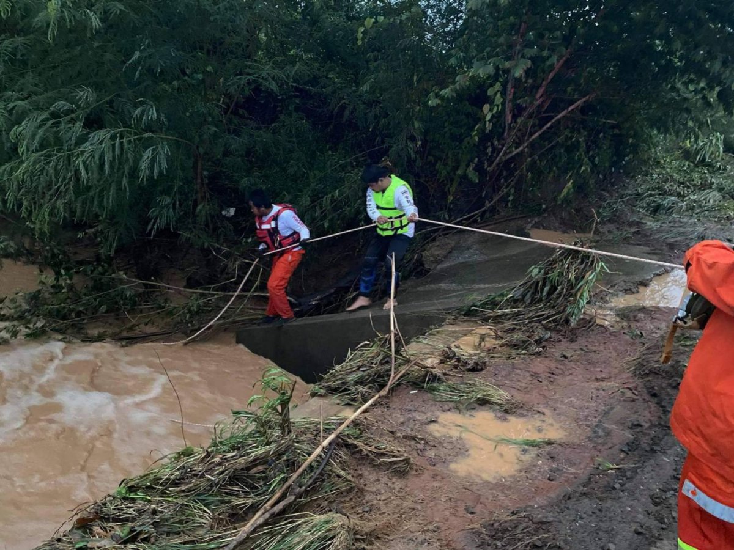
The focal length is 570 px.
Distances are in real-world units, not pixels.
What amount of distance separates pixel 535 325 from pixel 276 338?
133 inches

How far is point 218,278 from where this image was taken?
8734 mm

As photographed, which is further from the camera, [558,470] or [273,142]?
[273,142]

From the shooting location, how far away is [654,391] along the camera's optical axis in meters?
3.82

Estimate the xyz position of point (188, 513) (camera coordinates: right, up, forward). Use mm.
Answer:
(-882, -1181, 2818)

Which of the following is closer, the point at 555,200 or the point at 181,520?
the point at 181,520

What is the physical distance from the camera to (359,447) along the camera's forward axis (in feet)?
10.8

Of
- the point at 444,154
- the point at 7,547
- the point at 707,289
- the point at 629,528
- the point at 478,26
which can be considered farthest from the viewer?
the point at 444,154

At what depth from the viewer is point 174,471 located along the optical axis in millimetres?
3115

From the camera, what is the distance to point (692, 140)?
30.3 ft

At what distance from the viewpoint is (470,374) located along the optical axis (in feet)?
14.0

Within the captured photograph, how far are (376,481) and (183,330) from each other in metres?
5.21

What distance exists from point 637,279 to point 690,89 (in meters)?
3.36

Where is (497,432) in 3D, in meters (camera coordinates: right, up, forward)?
(0.82, -1.00, 3.59)

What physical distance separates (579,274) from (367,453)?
2917 millimetres

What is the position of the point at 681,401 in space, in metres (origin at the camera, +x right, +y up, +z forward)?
(1.17, -0.47, 2.12)

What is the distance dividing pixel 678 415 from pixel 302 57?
301 inches

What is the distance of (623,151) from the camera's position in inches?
331

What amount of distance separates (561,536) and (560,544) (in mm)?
62

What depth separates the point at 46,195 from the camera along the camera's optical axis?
625 centimetres

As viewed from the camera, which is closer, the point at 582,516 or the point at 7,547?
the point at 582,516

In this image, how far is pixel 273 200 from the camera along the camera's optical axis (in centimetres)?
840

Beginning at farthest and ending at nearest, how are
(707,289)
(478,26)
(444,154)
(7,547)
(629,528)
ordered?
(444,154), (478,26), (7,547), (629,528), (707,289)
